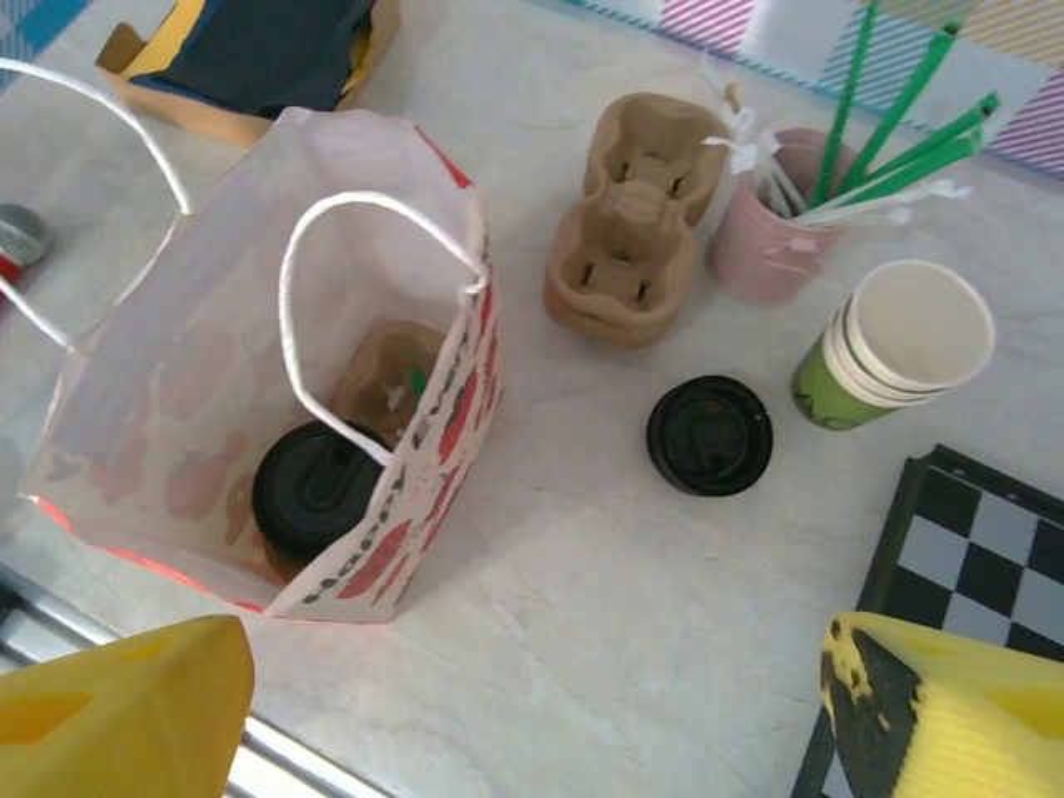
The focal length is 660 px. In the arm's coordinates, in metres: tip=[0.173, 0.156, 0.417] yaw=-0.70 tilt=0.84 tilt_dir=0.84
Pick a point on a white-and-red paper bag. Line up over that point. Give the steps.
White-and-red paper bag: pixel (424, 451)
Going straight down, the gripper lands at: (516, 662)
Error right in the image ≈ -0.042 m
Error up in the image ≈ 0.087 m
Image right, in the arm's axes = (cos(yaw), sin(yaw)) = (cos(-0.70), sin(-0.70)) = (0.765, -0.644)
Image up, in the arm's axes = (-sin(yaw), cos(yaw)) = (0.644, 0.765)
Move = error right × image right + error up × image up = -0.042 × (0.765, -0.644) + 0.087 × (0.644, 0.765) = (0.024, 0.094) m
New position = tip + move = (0.173, 0.156) + (0.024, 0.094) = (0.197, 0.250) m
Distance to move = √(0.024² + 0.094²) = 0.097 m
Lined up before the move (within 0.02 m)? 0.097 ≥ 0.02, so no
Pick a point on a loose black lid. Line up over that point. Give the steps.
Loose black lid: pixel (710, 436)
Going straight down, the gripper lands at: (516, 662)
Error right in the image ≈ 0.149 m
Error up in the image ≈ 0.160 m
Image right, in the arm's axes = (cos(yaw), sin(yaw)) = (cos(-0.70), sin(-0.70)) = (0.765, -0.644)
Image up, in the arm's axes = (-sin(yaw), cos(yaw)) = (0.644, 0.765)
Move = error right × image right + error up × image up = 0.149 × (0.765, -0.644) + 0.160 × (0.644, 0.765) = (0.217, 0.026) m
New position = tip + move = (0.173, 0.156) + (0.217, 0.026) = (0.390, 0.182) m
Distance to move = √(0.217² + 0.026²) = 0.219 m
Lined up before the move (within 0.02 m)? 0.219 ≥ 0.02, so no
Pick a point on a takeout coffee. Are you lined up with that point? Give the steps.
Takeout coffee: pixel (318, 486)
Going straight down, the gripper lands at: (516, 662)
Error right in the image ≈ -0.116 m
Error up in the image ≈ 0.096 m
Image right, in the arm's axes = (cos(yaw), sin(yaw)) = (cos(-0.70), sin(-0.70)) = (0.765, -0.644)
Image up, in the arm's axes = (-sin(yaw), cos(yaw)) = (0.644, 0.765)
Move = error right × image right + error up × image up = -0.116 × (0.765, -0.644) + 0.096 × (0.644, 0.765) = (-0.027, 0.148) m
New position = tip + move = (0.173, 0.156) + (-0.027, 0.148) = (0.146, 0.304) m
Distance to move = √((-0.027)² + 0.148²) = 0.150 m
Lined up (within 0.02 m)? 0.150 ≥ 0.02, so no
